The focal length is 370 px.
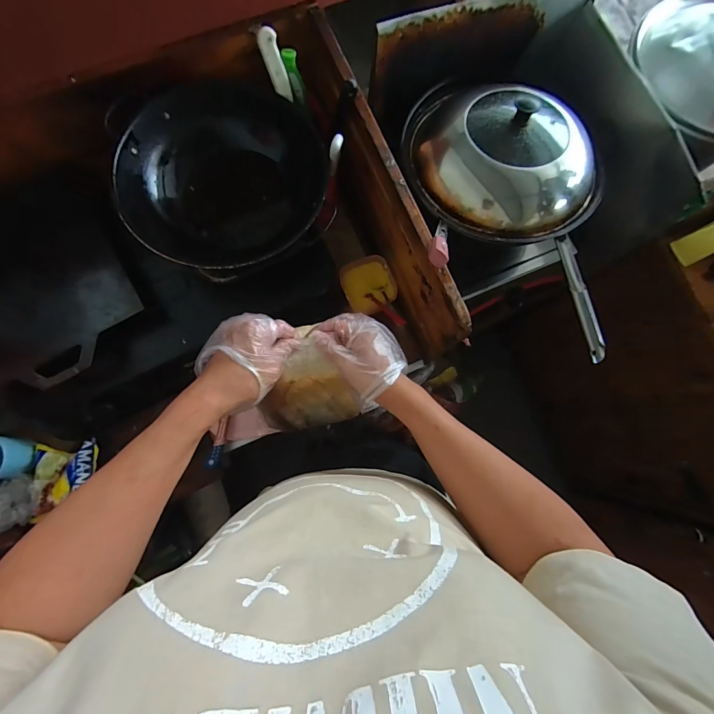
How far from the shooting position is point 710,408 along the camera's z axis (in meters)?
0.746

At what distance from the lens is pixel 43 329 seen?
1.887 ft

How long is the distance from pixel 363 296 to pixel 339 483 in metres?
0.406

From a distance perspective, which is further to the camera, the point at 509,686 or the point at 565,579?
the point at 565,579

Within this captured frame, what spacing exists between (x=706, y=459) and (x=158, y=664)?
104.0 cm

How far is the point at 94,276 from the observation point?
1.904ft

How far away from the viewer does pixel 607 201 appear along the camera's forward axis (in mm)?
693

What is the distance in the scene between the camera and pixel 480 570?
24.0 cm

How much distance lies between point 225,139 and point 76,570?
1.926 feet

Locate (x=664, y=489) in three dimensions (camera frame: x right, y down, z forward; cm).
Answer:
(75.7, 32.6, 90.0)

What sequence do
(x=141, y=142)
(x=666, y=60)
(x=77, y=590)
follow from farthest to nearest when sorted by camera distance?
1. (x=666, y=60)
2. (x=141, y=142)
3. (x=77, y=590)

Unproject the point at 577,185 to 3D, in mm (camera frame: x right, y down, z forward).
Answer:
(347, -271, 576)

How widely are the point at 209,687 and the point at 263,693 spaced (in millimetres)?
26

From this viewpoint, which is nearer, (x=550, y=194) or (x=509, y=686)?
(x=509, y=686)

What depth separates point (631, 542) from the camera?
1.044m

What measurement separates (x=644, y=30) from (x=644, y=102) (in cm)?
25.3

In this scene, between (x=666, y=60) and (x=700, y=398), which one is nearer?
(x=666, y=60)

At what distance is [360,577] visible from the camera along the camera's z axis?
23.6cm

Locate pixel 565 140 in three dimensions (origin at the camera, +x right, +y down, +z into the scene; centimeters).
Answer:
(31.4, -32.6, 55.0)

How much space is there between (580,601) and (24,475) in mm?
805

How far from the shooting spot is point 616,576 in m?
0.286

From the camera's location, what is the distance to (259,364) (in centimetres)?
38.9

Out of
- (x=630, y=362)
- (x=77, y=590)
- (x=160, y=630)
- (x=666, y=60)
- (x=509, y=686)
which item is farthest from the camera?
(x=630, y=362)
